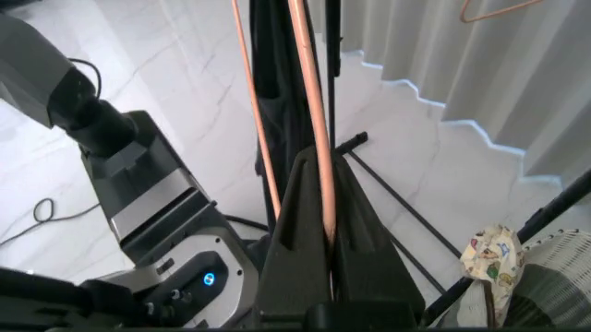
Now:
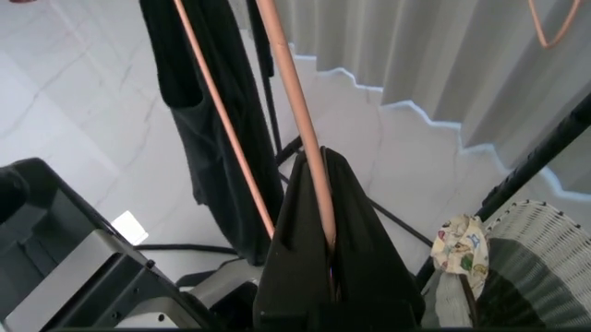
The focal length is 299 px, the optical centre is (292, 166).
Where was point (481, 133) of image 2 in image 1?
[545, 163]
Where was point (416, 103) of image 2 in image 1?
[478, 124]
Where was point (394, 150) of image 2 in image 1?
[447, 167]
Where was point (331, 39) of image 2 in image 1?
[400, 50]
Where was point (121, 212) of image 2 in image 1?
hidden
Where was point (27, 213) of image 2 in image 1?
[133, 148]
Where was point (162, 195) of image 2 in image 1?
[221, 171]
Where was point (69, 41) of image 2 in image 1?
[166, 30]
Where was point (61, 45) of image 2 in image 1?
[159, 32]
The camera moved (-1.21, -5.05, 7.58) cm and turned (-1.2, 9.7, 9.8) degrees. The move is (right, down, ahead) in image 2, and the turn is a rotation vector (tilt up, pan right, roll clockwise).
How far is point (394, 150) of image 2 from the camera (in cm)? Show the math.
Match in image 1: (447, 167)
Lens distortion: small
With the camera's turn undone = (447, 167) rotated by (1.2, -9.7, -9.8) degrees = (385, 140)
Parallax in y = 140 − 150 = -10 px
Pixels from centre = 140 − 166 = -26 px
Depth = (focal length × move down − pixels from centre × move ahead) / parallax = (299 × (-5.05) − (-26) × 7.58) / (-10) = (-1509.95 − (-197.08)) / (-10) = -1312.87 / (-10) = 131.3 cm
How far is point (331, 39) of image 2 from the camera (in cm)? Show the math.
Match in image 1: (400, 50)
Lens distortion: small
With the camera's turn undone = (400, 50) rotated by (1.2, -9.7, -9.8) degrees = (326, 35)
Parallax in x = 326 − 331 = -5 px, too small to triangulate
Depth ≈ 146.9 cm
